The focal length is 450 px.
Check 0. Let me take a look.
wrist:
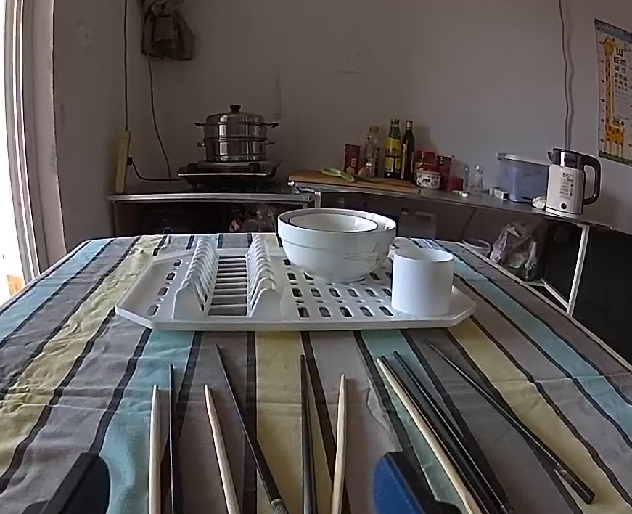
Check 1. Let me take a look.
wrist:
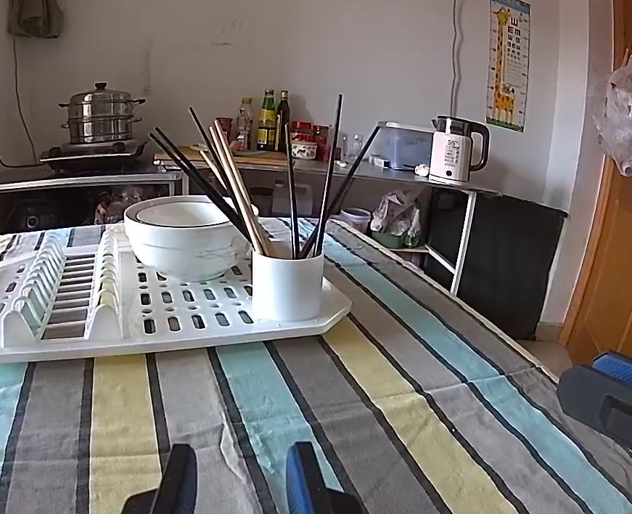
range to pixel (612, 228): 1.76 meters
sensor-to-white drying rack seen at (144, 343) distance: 0.33 meters
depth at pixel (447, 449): 0.28 meters
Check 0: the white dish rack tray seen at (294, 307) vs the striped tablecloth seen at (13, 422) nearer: the striped tablecloth
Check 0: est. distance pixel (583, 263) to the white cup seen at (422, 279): 1.34 meters
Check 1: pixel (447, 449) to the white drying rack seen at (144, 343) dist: 0.25 meters
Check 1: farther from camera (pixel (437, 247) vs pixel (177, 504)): pixel (437, 247)
